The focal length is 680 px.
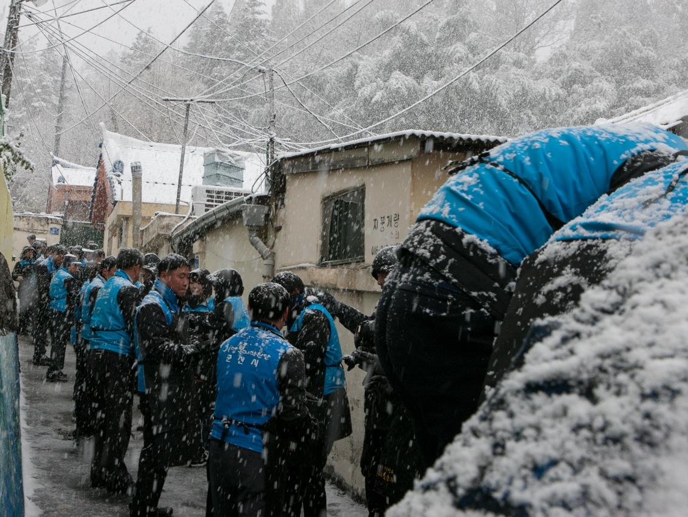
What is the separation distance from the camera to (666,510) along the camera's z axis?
54cm

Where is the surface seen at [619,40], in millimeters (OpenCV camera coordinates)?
(10922, -8617, 26860)

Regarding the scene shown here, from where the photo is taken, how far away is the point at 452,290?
1.56 m

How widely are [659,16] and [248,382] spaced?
33825mm

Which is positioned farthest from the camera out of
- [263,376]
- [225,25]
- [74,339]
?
[225,25]

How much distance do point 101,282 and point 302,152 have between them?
10.3ft

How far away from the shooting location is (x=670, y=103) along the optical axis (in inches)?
263

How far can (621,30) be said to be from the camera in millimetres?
27173

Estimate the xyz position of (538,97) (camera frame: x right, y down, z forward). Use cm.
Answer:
(760, -627, 2649)

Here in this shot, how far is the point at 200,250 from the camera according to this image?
1525cm

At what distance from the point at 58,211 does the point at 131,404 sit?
46.9 m

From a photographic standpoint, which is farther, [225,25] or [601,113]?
[225,25]

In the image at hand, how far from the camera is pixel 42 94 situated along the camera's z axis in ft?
197

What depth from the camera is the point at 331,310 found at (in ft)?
19.0

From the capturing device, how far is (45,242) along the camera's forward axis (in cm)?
1978

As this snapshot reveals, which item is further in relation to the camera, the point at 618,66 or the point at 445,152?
the point at 618,66

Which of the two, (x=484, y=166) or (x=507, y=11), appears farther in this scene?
(x=507, y=11)

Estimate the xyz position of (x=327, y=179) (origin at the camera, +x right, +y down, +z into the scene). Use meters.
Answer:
(-0.22, -1.04, 8.95)

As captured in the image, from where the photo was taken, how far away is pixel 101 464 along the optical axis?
21.4 feet

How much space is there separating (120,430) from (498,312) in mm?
5862

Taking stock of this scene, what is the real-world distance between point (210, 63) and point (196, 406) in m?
41.2

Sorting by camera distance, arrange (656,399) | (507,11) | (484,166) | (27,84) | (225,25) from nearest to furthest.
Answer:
(656,399), (484,166), (507,11), (225,25), (27,84)

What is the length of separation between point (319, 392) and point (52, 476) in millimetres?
3270
